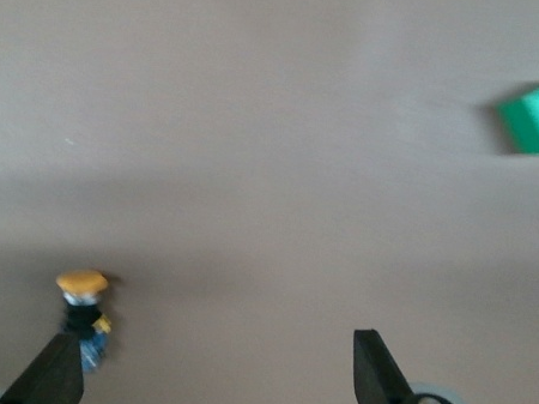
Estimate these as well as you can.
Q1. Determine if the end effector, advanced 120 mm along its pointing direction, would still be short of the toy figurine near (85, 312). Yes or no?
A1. Yes

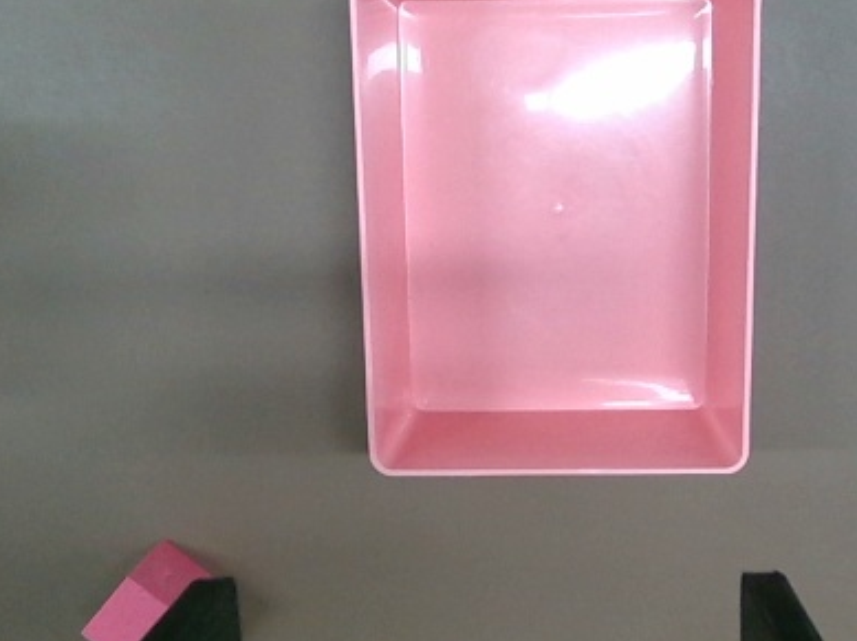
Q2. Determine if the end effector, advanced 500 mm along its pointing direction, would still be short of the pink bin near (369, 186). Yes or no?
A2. No

